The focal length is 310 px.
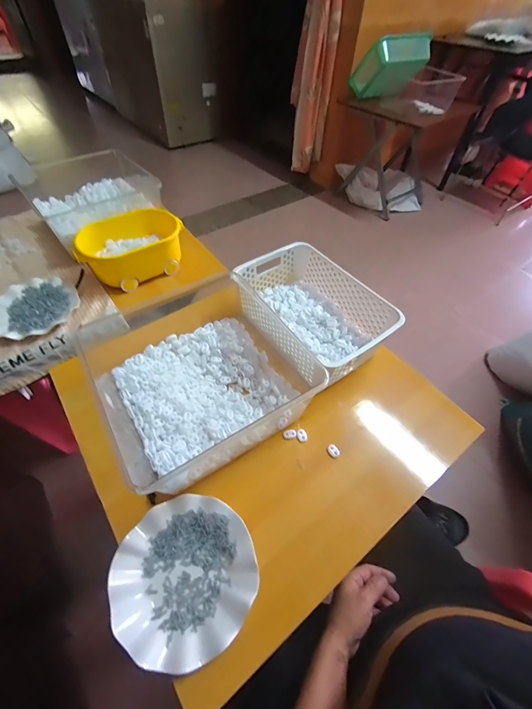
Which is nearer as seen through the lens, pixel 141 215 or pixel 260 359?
pixel 260 359

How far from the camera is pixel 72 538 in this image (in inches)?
35.60

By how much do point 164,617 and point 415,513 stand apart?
43.6 centimetres

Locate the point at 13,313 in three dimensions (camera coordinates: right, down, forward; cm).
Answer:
(-55.7, -9.0, 67.7)

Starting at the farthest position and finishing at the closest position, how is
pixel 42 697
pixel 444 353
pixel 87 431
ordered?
pixel 444 353
pixel 42 697
pixel 87 431

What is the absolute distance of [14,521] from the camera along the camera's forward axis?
799 mm

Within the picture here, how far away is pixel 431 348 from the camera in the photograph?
1.624 meters

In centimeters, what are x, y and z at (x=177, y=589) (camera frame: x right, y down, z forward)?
(-11.7, 31.0, 40.5)

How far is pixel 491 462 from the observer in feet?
3.343

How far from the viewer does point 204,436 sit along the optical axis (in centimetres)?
50.5

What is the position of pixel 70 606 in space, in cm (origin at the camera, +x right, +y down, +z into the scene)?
(-50.1, 64.6, 78.8)

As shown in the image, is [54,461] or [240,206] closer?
[54,461]

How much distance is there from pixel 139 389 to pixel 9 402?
464 millimetres

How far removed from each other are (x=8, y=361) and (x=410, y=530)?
835 mm

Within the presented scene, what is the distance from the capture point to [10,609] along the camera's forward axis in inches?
26.58

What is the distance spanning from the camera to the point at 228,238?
1954 mm

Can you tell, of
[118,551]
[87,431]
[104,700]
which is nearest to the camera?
[118,551]

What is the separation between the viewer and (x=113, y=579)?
1.303 feet

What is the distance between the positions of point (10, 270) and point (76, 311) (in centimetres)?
26.9

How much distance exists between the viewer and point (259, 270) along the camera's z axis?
0.675m

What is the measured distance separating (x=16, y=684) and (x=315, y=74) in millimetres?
2587

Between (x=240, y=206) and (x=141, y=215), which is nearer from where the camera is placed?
(x=141, y=215)

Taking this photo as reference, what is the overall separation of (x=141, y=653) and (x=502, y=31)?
111.00 inches
